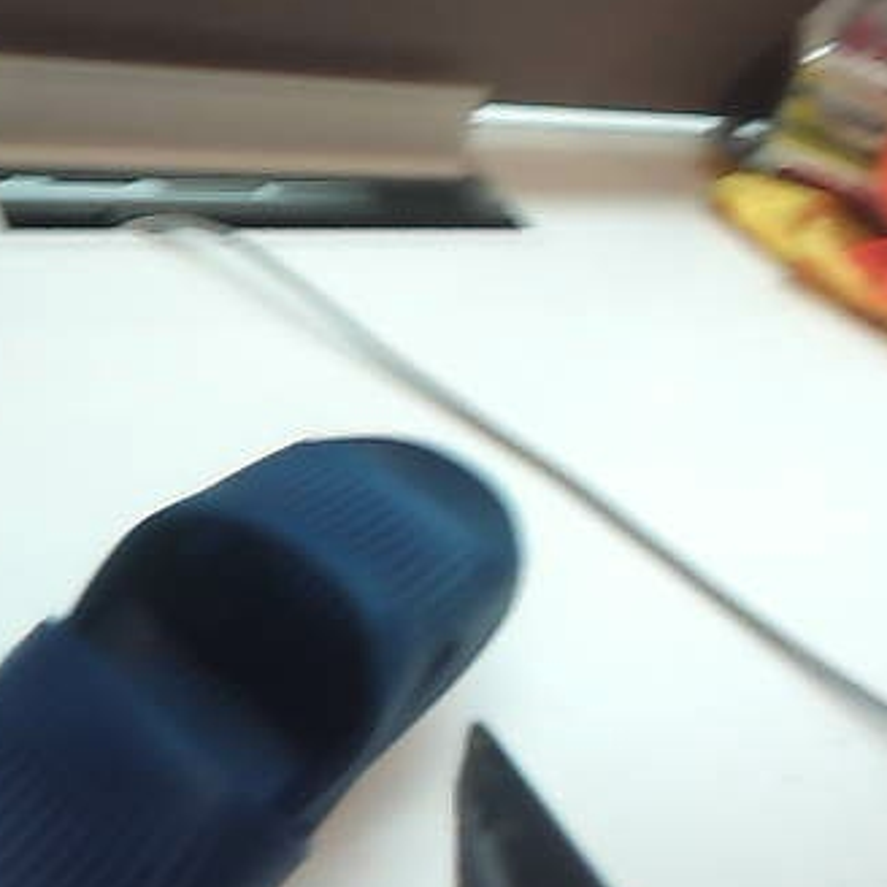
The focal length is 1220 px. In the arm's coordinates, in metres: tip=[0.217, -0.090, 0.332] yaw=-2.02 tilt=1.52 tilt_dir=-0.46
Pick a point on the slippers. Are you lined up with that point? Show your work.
Slippers: pixel (239, 682)
Where the gripper would land if it went straight down: below the picture
Error right in the picture ≈ 0.046 m
Error up in the picture ≈ 0.200 m
Picture right, in the arm's axes = (cos(yaw), sin(yaw)) = (cos(-2.02), sin(-2.02)) = (-0.434, -0.901)
Picture up, in the arm's axes = (-sin(yaw), cos(yaw)) = (0.901, -0.434)
Move = error right · picture right + error up · picture up = 0.046 · (-0.434, -0.901) + 0.200 · (0.901, -0.434) = (0.160, -0.128) m
Target = tip + move = (0.217, -0.090) + (0.160, -0.128) = (0.377, -0.218) m
Length of the move = √(0.160² + (-0.128)²) = 0.205 m
Lined up (within 0.02 m)? 0.205 ≥ 0.02, so no
